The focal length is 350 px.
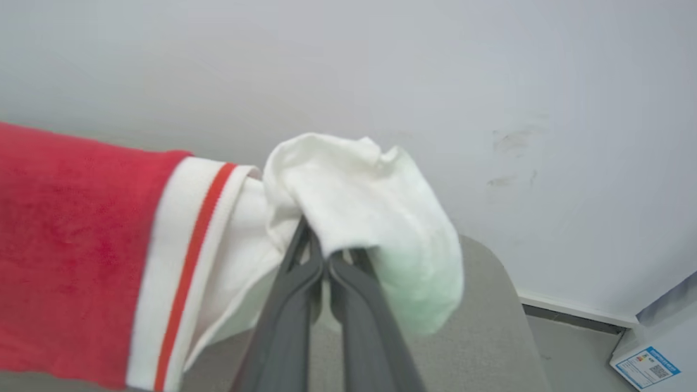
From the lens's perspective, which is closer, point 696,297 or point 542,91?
point 542,91

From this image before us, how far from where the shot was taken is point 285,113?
629mm

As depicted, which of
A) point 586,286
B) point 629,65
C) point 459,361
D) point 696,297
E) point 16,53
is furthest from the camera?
point 586,286

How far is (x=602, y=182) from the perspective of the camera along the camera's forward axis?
2.204ft

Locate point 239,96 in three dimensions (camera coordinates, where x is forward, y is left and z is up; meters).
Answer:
(0.616, 0.200, 0.182)

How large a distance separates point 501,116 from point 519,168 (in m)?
0.118

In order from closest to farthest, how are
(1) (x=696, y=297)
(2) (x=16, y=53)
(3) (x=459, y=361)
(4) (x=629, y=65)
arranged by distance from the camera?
(3) (x=459, y=361) < (4) (x=629, y=65) < (2) (x=16, y=53) < (1) (x=696, y=297)

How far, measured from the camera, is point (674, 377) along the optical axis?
61.1 centimetres

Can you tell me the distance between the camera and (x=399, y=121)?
625 mm

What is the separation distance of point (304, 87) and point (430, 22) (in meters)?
0.224

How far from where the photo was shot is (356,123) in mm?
634

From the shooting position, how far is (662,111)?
1.898 feet

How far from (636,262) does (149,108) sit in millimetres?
1094

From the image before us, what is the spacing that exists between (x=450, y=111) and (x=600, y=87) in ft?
0.752

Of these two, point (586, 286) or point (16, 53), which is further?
point (586, 286)

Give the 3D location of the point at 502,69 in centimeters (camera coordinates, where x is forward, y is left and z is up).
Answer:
(55.8, -24.1, 20.0)

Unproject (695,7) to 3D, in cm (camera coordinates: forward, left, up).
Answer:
(48.3, -48.4, 26.2)

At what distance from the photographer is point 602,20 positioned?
0.506 m

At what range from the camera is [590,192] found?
68.6cm

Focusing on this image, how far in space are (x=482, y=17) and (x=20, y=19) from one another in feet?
2.586

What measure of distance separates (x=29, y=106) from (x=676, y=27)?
116.3 cm

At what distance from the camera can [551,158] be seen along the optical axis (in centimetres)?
64.9

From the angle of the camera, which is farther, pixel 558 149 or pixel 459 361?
pixel 558 149
